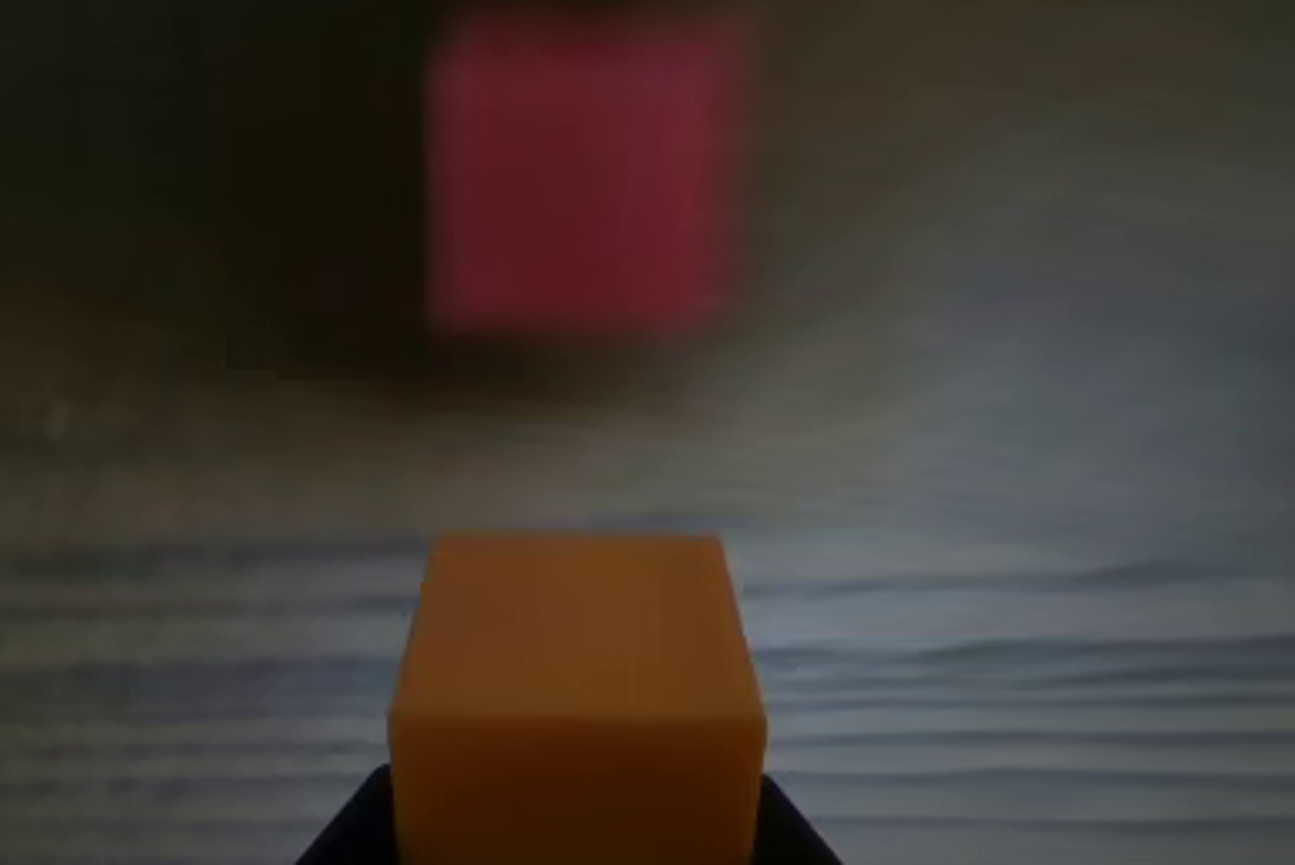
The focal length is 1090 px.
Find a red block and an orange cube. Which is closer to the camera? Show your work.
Red block: pixel (586, 102), depth ≈ 12.6 cm
Orange cube: pixel (576, 732), depth ≈ 8.0 cm
Compare the depths: 8.0 < 12.6
Closer to the camera: orange cube
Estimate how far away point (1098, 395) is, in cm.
15.9
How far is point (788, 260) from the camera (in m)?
0.155
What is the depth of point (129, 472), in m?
0.166
